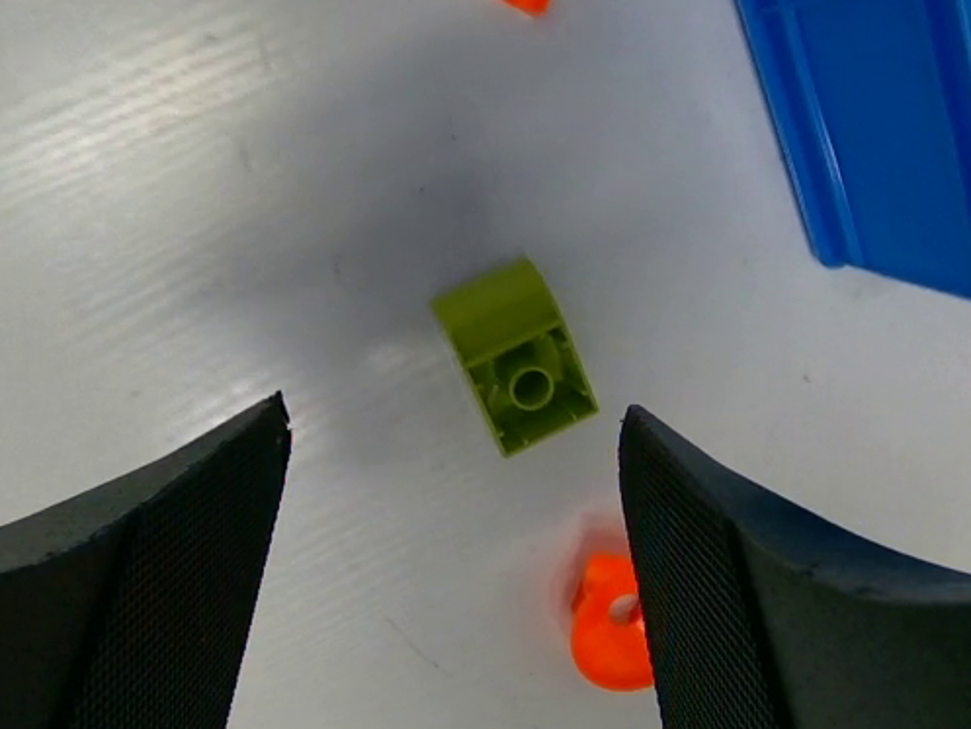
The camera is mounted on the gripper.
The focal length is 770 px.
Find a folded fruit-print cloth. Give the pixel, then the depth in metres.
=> Not in the image
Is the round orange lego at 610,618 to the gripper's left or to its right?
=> Right
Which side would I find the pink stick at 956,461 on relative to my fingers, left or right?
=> Can't see any pink stick
